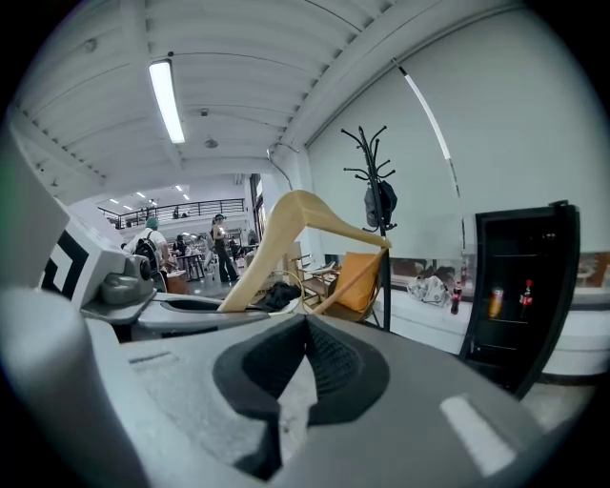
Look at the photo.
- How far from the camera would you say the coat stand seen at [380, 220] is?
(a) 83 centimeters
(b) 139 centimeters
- (a)
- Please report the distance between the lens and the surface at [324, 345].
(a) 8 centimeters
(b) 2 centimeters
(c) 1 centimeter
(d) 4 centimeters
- (a)
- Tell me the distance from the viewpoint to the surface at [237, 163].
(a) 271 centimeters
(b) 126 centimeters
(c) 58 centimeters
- (a)
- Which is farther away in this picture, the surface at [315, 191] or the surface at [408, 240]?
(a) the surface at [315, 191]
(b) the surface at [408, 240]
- (a)
